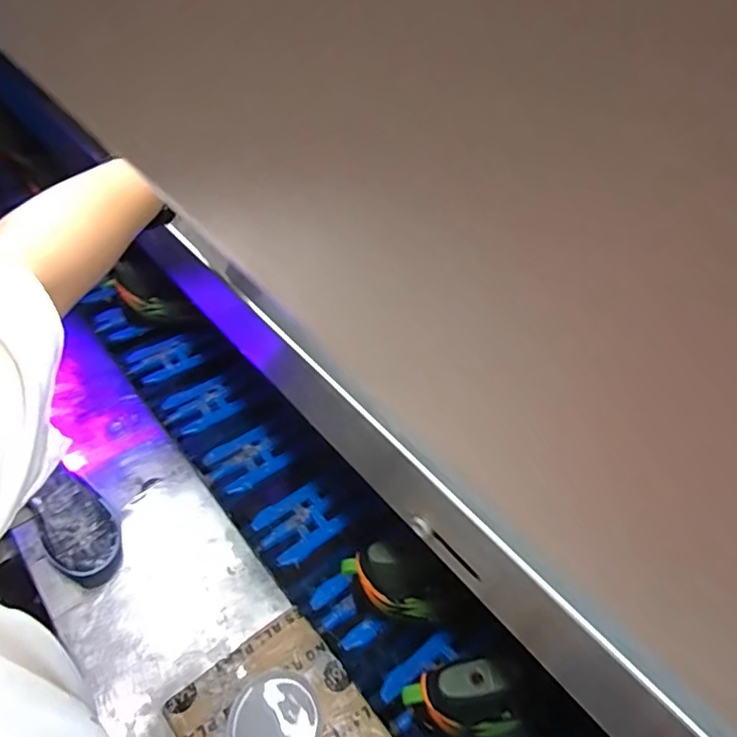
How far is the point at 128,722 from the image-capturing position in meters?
0.55

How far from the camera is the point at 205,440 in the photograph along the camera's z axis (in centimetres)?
87.0

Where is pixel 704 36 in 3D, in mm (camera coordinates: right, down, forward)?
(237, -234, 386)

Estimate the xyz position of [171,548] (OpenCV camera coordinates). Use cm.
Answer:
(-26.6, 24.1, 69.5)

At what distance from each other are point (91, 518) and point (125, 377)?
28.3cm

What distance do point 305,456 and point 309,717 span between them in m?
0.40

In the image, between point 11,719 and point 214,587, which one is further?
point 214,587

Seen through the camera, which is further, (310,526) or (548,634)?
(310,526)

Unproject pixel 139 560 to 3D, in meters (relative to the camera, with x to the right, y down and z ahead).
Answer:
(-0.304, 0.254, 0.683)

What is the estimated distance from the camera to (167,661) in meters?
0.60

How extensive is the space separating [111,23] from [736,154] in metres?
1.49

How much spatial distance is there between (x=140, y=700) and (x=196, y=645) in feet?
0.25

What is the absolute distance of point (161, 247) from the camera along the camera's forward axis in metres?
0.57

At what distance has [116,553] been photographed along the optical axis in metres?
0.67

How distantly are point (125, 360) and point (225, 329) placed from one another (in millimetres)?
522

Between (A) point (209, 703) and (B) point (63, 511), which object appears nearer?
(A) point (209, 703)

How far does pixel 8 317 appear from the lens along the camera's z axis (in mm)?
282

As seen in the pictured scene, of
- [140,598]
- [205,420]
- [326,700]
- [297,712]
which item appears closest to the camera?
[297,712]

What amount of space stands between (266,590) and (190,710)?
6.04 inches

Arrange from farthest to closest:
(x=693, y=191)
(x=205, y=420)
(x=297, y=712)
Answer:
(x=205, y=420), (x=297, y=712), (x=693, y=191)

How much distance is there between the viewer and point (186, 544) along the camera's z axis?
69.8cm

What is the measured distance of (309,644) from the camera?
2.042ft

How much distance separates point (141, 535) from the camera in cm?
70.7
